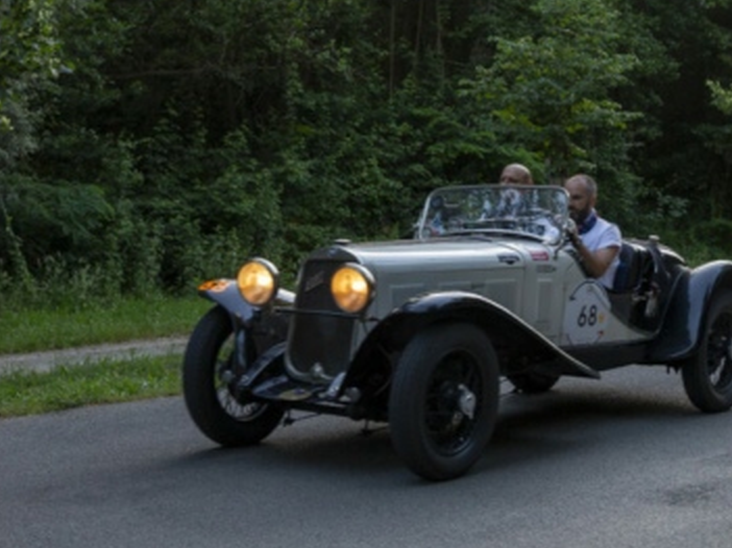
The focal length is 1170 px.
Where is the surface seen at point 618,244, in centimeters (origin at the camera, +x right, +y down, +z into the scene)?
(183, -21, 864)

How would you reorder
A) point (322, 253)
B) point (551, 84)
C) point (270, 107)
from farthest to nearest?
point (270, 107) → point (551, 84) → point (322, 253)

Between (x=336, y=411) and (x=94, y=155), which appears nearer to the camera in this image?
(x=336, y=411)

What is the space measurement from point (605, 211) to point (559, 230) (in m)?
17.7

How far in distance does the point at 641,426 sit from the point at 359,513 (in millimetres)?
3135

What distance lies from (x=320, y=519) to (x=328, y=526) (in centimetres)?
12

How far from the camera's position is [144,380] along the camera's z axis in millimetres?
10269

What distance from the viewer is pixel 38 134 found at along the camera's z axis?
19510 mm

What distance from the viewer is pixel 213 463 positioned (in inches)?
284

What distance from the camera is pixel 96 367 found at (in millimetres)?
10824

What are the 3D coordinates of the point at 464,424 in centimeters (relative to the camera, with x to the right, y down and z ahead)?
(57, 88, 690)

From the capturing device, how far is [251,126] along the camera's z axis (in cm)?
2376

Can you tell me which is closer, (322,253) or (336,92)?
(322,253)

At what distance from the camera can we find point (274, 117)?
2368 centimetres

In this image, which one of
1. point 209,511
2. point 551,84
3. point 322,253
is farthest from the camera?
point 551,84

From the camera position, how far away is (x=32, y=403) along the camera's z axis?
919cm

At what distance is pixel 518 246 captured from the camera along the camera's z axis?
7915mm

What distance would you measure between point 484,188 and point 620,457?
86.6 inches

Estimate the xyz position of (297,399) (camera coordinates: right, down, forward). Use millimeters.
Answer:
(-411, 744, 6938)

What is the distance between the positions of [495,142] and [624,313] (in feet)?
54.4

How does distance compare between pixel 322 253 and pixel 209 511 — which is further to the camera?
pixel 322 253

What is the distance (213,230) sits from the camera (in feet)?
66.4

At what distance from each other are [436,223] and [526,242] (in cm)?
82
